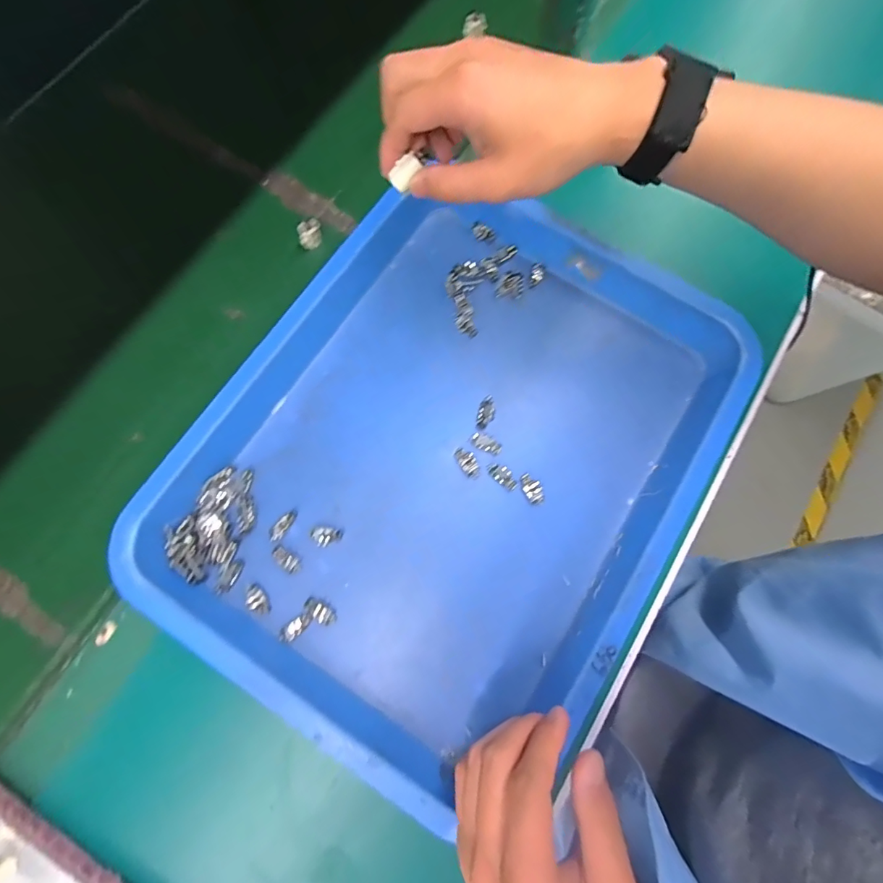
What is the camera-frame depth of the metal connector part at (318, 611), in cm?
34.3
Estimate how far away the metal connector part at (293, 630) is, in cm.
33.9
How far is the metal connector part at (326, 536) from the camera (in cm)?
35.5
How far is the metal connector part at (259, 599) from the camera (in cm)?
34.5
